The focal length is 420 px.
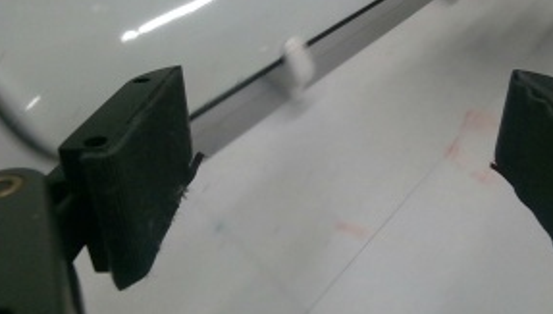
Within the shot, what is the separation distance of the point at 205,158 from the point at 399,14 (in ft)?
0.58

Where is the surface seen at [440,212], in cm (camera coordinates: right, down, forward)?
(8.0, 2.7, 19.9)

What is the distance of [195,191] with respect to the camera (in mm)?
191

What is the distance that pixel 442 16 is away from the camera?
289mm

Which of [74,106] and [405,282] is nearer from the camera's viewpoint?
[74,106]

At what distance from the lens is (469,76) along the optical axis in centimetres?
25.8

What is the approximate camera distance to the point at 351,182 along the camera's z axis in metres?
0.20

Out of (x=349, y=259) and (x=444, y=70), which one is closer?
(x=349, y=259)

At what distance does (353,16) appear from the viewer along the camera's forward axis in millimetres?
229

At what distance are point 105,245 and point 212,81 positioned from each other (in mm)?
113

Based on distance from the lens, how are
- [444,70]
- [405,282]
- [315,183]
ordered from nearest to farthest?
[405,282]
[315,183]
[444,70]

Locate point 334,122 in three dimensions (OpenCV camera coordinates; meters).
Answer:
(0.031, -0.019, 0.222)

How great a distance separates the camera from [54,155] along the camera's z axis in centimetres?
15.2

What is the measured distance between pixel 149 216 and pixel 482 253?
16.3cm

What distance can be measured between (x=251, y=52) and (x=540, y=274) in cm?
17.0

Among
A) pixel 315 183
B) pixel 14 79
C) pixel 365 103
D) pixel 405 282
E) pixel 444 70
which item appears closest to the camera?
pixel 14 79

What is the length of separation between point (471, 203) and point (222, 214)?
123 mm

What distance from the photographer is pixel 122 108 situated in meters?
0.09

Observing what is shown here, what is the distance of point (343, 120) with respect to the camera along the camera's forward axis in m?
0.22

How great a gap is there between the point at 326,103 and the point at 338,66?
0.03 metres

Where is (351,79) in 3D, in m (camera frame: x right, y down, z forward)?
(0.044, -0.045, 0.241)

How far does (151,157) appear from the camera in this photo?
0.09m

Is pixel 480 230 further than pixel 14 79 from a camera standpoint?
Yes
